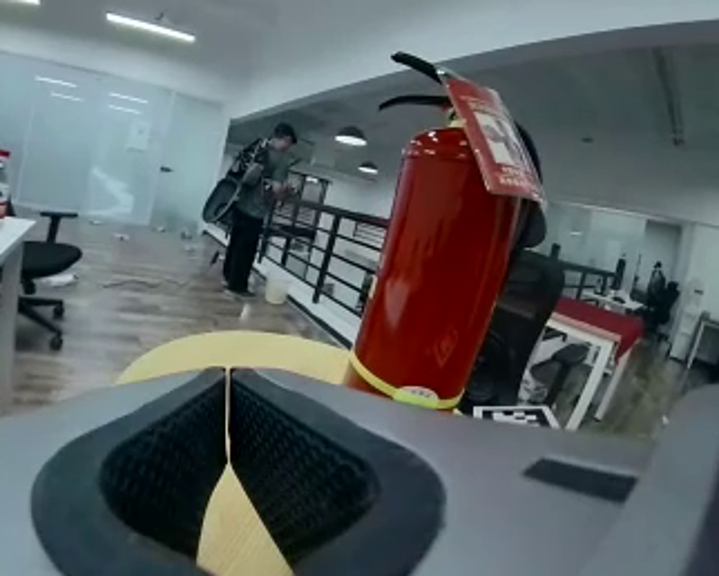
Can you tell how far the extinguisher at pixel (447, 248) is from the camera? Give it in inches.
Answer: 13.2 inches
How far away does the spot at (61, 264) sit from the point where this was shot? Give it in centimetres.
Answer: 123.4 centimetres
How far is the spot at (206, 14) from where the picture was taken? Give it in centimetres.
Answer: 360.2 centimetres
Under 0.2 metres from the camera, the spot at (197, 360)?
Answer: No
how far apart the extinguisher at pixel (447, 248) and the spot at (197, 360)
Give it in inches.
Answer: 17.9 inches
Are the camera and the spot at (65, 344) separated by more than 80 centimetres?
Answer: Yes
